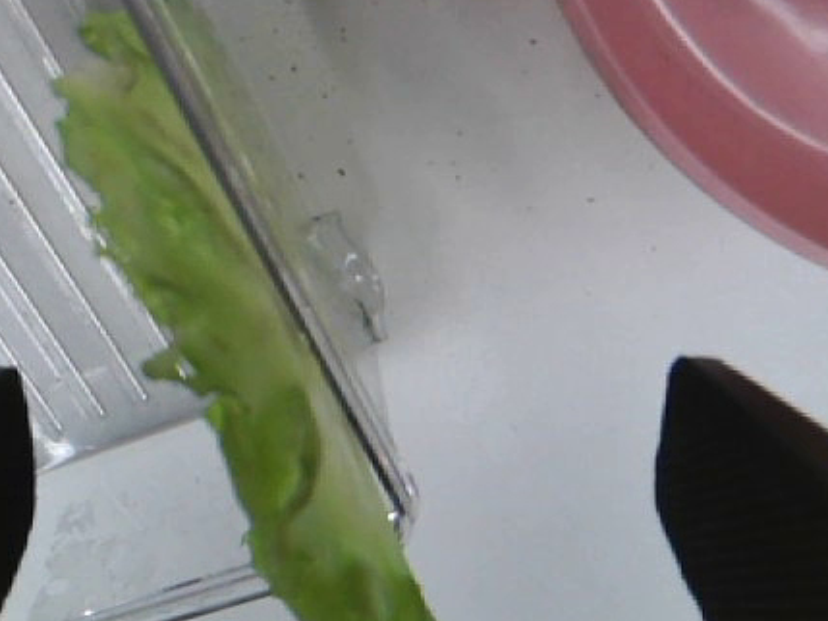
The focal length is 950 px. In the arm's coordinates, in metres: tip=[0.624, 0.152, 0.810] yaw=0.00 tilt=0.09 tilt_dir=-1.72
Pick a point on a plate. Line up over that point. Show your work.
Plate: at (813, 110)
Going straight down, the gripper lands at: (343, 429)
Offset right in the image: about 0.084 m
Offset up in the image: about 0.018 m
Image right, in the arm's axes = (cos(yaw), sin(yaw)) = (cos(0.00), sin(0.00)) = (1.000, 0.000)
Image up, in the arm's axes = (-sin(yaw), cos(yaw)) = (0.000, 1.000)
Move = offset right * image right + offset up * image up = 0.084 * (1.000, 0.000) + 0.018 * (0.000, 1.000) = (0.084, 0.018) m
New position = tip + move = (0.624, 0.152) + (0.084, 0.018) = (0.708, 0.170) m
Distance to move = sqrt(0.084^2 + 0.018^2) = 0.086 m
Lined up to begin with (within 0.02 m)? 0.086 >= 0.02, so no
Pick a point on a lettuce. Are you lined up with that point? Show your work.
Lettuce: at (323, 540)
Going straight down, the gripper lands at: (343, 429)
Offset right in the image: about -0.002 m
Offset up in the image: about -0.010 m
Image right, in the arm's axes = (cos(yaw), sin(yaw)) = (cos(0.00), sin(0.00)) = (1.000, 0.000)
Image up, in the arm's axes = (-sin(yaw), cos(yaw)) = (0.000, 1.000)
Move = offset right * image right + offset up * image up = -0.002 * (1.000, 0.000) + (-0.010) * (0.000, 1.000) = (-0.002, -0.010) m
New position = tip + move = (0.624, 0.152) + (-0.002, -0.010) = (0.622, 0.142) m
Distance to move = sqrt((-0.002)^2 + (-0.010)^2) = 0.010 m
Lined up (within 0.02 m)? 0.010 < 0.02, so yes
